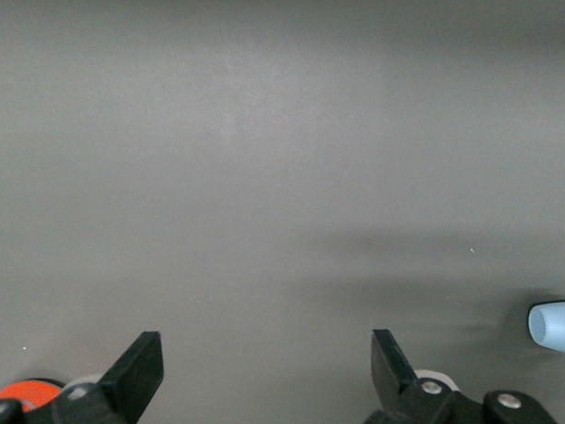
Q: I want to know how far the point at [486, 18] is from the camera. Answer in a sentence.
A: The camera is 45.1 cm from the point at [486, 18].
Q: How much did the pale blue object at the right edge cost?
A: Can't tell from the photo.
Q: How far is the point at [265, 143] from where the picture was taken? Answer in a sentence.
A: The depth is 50.3 cm.
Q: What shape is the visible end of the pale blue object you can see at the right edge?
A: Its visible end is round.
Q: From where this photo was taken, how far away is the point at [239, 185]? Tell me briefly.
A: Roughly 51.6 cm.
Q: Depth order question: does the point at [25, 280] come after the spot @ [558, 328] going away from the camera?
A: yes
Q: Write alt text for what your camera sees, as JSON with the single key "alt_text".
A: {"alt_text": "A mostly bare grey surface with black gripper fingers at the bottom and a pale blue object cut off at the right edge."}
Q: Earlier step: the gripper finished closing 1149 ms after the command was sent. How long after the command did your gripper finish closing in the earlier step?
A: It finished closing 1149 ms after the command was sent.
